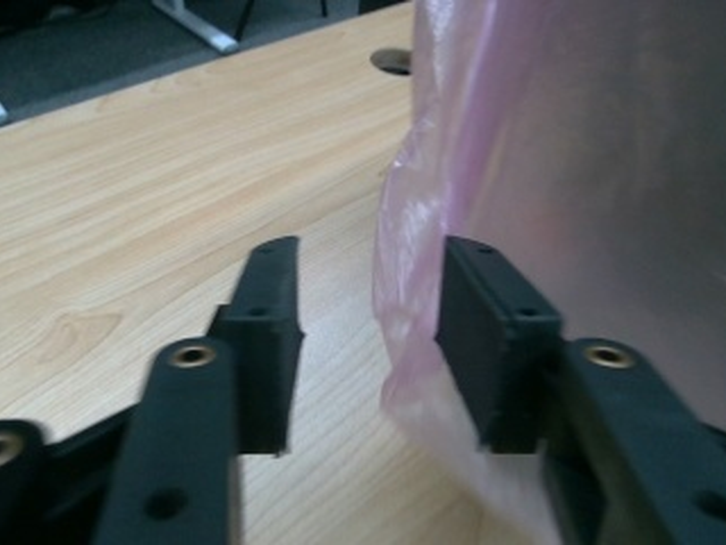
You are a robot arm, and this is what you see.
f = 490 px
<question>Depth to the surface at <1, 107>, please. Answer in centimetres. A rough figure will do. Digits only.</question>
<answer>128</answer>
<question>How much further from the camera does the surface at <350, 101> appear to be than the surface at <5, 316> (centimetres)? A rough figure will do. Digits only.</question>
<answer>15</answer>
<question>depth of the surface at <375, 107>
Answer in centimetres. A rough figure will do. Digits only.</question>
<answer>36</answer>
